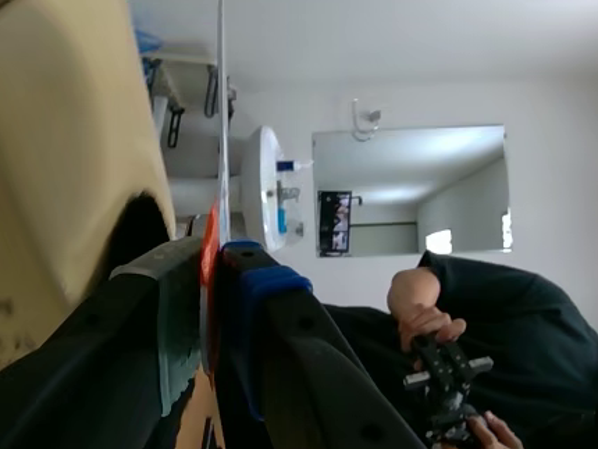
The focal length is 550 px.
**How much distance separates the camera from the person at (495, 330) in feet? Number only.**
3.4

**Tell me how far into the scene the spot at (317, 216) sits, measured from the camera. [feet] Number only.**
8.3

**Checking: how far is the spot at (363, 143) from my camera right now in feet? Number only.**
8.1

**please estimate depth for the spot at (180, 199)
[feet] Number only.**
7.6

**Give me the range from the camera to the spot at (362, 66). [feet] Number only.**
7.2

